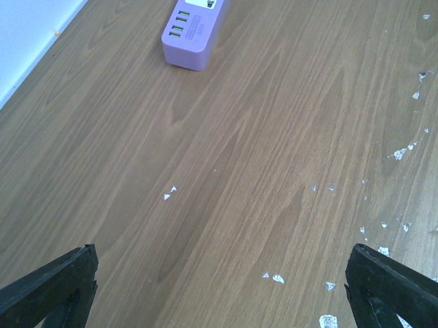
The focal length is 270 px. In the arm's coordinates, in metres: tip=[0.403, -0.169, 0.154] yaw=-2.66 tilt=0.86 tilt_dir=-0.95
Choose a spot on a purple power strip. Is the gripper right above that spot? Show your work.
Purple power strip: at (195, 34)
Spot straight below the gripper: (246, 272)
Gap right in the image ≈ -0.041 m
Gap up in the image ≈ 0.236 m
Image right, in the arm's axes = (cos(yaw), sin(yaw)) = (cos(-2.66), sin(-2.66)) = (-0.886, -0.463)
Image up, in the arm's axes = (-sin(yaw), cos(yaw)) = (0.463, -0.886)
Move = gap right × image right + gap up × image up = -0.041 × (-0.886, -0.463) + 0.236 × (0.463, -0.886) = (0.146, -0.190) m
Target = tip + move = (0.403, -0.169) + (0.146, -0.190) = (0.549, -0.359) m
Length of the move = √(0.146² + (-0.190)²) = 0.240 m
Lined up (within 0.02 m)? 0.240 ≥ 0.02, so no
